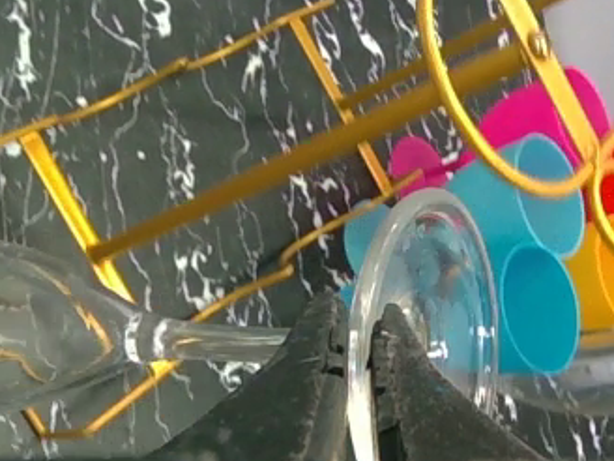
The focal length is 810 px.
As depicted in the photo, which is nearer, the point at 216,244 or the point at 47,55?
the point at 47,55

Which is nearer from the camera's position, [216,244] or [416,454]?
[416,454]

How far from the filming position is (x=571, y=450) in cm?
77.5

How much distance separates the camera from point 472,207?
1.765ft

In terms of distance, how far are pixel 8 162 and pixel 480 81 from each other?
0.315 meters

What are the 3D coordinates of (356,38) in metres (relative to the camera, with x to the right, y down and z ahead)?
(0.044, -0.167, 0.699)

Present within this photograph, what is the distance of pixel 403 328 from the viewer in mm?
121

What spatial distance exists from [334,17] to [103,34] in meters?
0.224

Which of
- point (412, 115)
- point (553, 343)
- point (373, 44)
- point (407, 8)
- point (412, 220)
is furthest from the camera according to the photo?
point (407, 8)

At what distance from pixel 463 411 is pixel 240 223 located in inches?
19.17

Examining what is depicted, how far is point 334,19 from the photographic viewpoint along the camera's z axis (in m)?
0.684

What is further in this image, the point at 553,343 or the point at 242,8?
the point at 242,8

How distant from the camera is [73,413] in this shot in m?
0.466

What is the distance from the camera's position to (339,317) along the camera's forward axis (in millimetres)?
128

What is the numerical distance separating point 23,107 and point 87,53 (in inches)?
2.36

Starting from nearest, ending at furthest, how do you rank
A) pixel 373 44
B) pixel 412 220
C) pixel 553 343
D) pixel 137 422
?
pixel 412 220
pixel 137 422
pixel 553 343
pixel 373 44

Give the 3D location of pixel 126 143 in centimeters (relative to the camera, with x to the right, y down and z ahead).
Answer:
(-11.4, -5.6, 52.5)

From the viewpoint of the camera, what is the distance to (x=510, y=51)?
0.237 meters

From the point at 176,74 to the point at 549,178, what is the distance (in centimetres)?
27.2

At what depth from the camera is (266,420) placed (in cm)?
8.7

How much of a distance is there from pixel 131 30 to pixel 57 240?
0.156 meters

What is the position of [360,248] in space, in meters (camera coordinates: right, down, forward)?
(0.043, 0.014, 0.637)

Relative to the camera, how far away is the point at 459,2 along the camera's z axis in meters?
0.820
